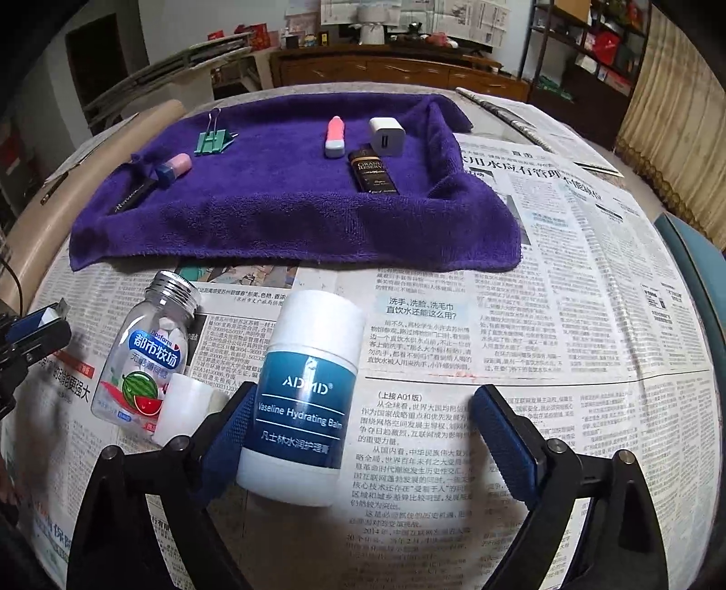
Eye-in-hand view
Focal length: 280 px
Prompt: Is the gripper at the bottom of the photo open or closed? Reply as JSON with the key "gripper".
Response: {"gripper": "open"}

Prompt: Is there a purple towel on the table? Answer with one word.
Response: Yes

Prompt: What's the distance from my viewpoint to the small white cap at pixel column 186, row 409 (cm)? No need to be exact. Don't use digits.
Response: nine centimetres

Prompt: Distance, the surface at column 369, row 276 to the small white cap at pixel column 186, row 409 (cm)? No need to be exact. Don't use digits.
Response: eleven centimetres

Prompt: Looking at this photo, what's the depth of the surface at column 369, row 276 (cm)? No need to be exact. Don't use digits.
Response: fifteen centimetres

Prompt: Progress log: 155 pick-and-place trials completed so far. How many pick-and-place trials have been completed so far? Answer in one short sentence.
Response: So far, 155 pick-and-place trials have been completed.

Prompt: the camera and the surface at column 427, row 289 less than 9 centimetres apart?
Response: nope

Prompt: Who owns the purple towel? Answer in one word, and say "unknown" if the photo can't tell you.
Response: Unknown

